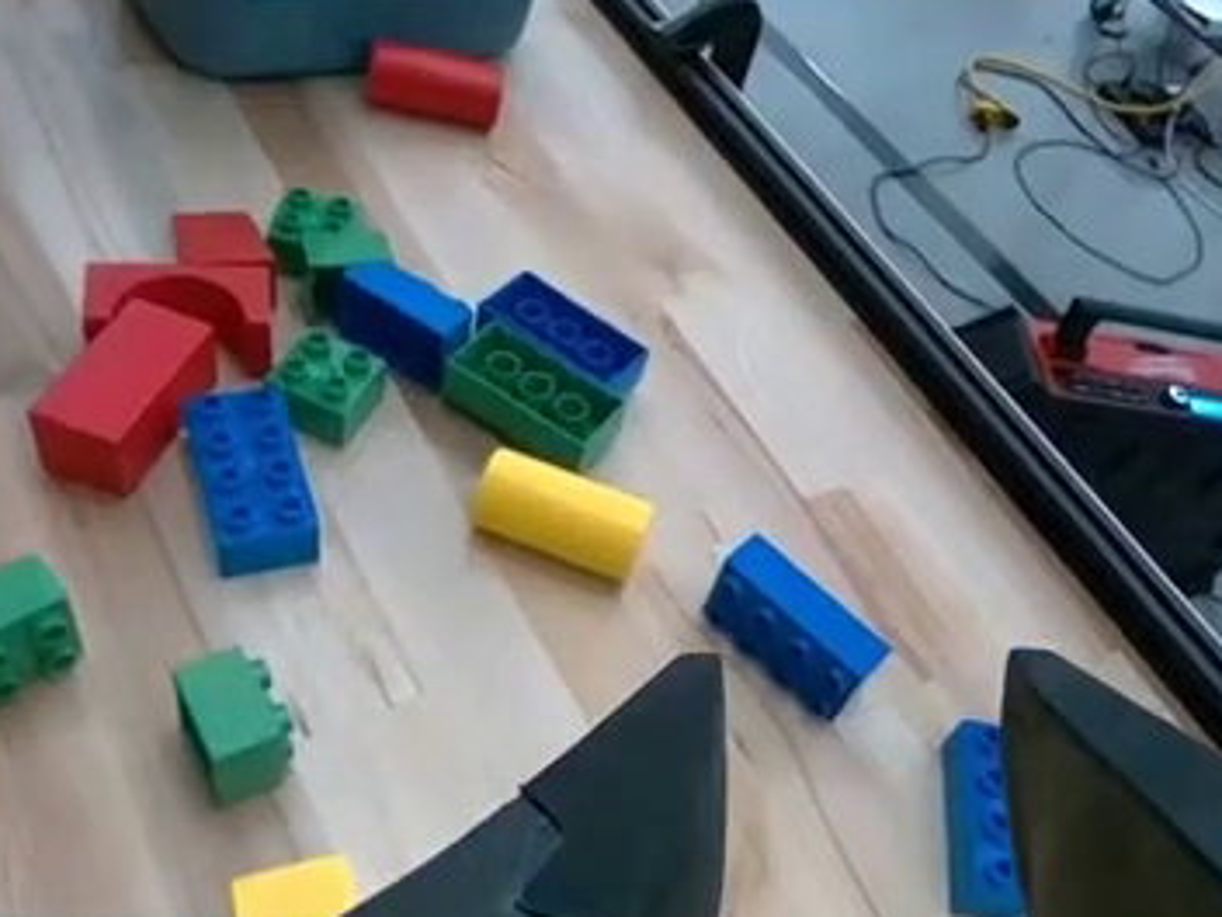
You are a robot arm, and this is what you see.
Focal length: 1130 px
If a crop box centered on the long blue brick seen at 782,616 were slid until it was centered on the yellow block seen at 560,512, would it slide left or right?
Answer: left
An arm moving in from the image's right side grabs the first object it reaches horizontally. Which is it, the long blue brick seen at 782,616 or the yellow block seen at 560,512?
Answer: the long blue brick
